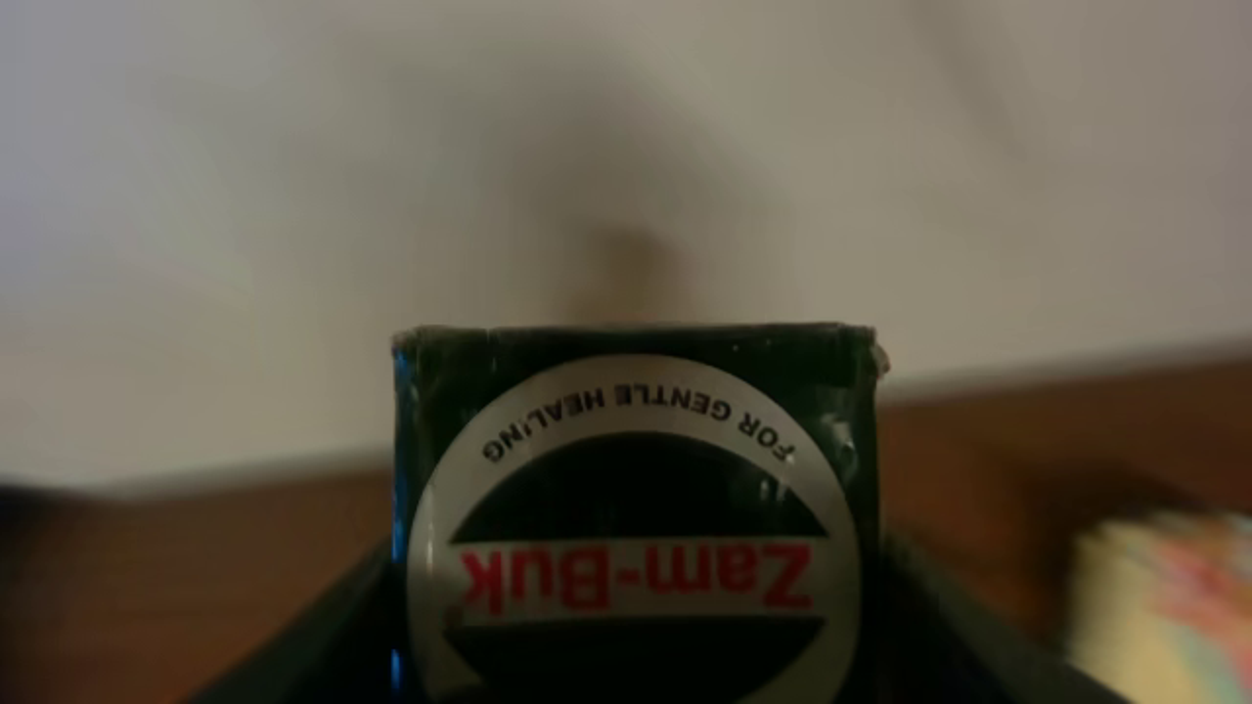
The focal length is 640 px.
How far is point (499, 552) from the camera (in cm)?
7.4
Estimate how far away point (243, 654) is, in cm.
24.2
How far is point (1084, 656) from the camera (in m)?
0.26
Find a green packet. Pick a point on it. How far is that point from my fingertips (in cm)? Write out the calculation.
Where the fingertips would meet: at (618, 582), depth ≈ 9.5 cm
Green packet: at (636, 536), depth ≈ 7.4 cm
Forward = object depth − fingertip depth = 7.4 − 9.5 = -2.1 cm
Right of the fingertips ≈ 0.2 cm
Down from the fingertips ≈ -1.3 cm
Straight-line distance = √(forward² + right² + down²) = √((-2.1)² + 0.2² + (-1.3)²) = 2.5 cm
